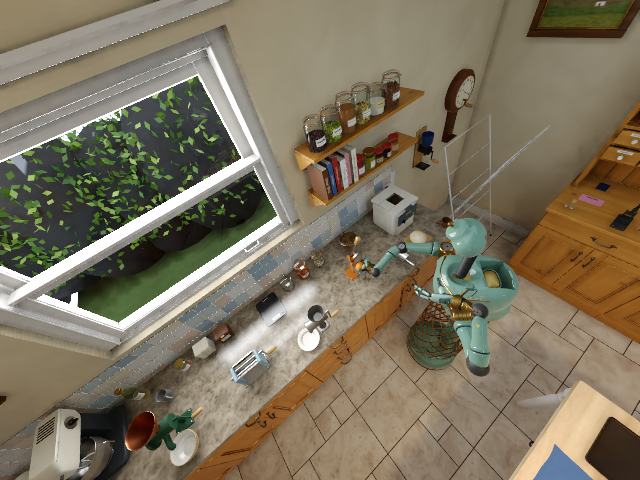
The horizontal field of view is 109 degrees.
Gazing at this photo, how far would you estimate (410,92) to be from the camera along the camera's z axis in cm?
139.8

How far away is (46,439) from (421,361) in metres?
2.359

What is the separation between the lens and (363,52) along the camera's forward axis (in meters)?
1.215

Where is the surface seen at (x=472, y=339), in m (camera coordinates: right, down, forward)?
(0.559, 0.365, 0.840)

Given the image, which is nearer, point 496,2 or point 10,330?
point 10,330

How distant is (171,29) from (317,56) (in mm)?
606

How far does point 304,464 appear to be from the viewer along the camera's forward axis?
1.809 metres

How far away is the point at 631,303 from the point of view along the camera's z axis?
1683 millimetres

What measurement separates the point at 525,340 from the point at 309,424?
79.01 inches

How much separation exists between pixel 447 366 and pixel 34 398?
2.660 meters

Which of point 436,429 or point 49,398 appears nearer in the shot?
point 49,398

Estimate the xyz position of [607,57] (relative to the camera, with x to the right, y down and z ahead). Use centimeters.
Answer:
(182.2, -115.7, 145.2)

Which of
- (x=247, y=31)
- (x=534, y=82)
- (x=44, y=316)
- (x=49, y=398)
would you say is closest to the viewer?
(x=247, y=31)

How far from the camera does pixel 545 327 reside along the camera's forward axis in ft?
6.639

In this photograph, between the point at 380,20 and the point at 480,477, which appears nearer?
the point at 380,20

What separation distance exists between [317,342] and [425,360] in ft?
3.454

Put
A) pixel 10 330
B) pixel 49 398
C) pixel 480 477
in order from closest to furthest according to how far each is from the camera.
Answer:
pixel 10 330, pixel 49 398, pixel 480 477

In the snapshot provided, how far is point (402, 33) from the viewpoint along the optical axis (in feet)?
4.245

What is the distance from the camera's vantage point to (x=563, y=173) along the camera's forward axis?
1.969 meters

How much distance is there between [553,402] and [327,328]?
141.7 cm

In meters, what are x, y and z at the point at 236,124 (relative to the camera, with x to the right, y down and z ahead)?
(-0.426, -0.589, 1.168)

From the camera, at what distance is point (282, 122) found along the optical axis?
115.9 centimetres

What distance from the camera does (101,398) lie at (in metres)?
1.420
